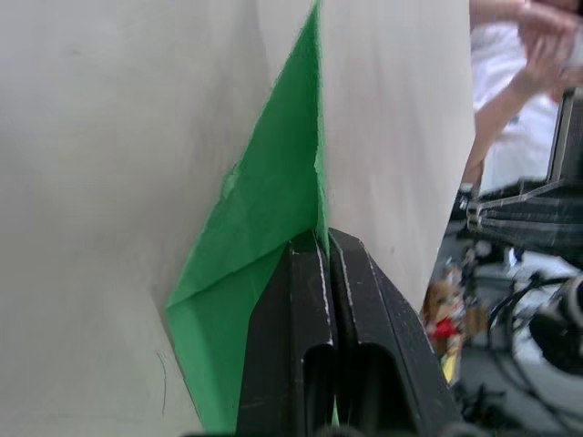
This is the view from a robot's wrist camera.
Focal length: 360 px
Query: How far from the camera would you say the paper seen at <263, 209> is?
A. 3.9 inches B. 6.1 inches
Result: A
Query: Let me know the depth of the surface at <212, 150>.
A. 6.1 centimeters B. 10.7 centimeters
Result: B
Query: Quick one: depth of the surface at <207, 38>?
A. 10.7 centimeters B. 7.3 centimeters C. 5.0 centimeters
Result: A
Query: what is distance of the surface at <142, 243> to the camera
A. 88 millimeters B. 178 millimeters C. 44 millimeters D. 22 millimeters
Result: A
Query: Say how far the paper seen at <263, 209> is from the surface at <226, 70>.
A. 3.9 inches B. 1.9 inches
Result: B
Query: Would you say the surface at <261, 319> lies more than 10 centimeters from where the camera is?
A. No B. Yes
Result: A
